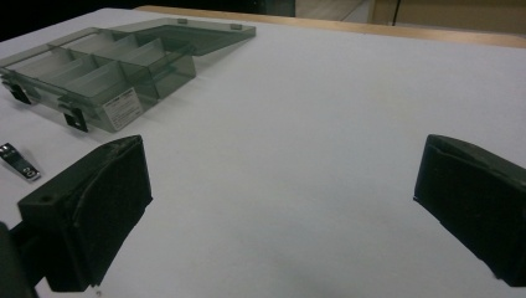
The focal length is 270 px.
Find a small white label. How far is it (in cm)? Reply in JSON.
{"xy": [123, 108], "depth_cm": 25.7}
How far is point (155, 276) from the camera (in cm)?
15.2
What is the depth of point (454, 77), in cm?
26.4
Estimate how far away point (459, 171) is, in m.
0.074
